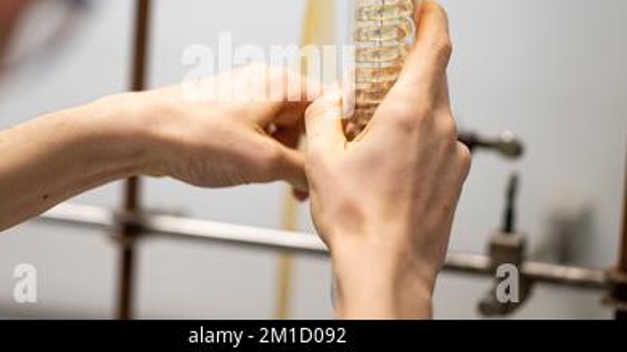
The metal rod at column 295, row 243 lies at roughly 1114 mm from the camera.
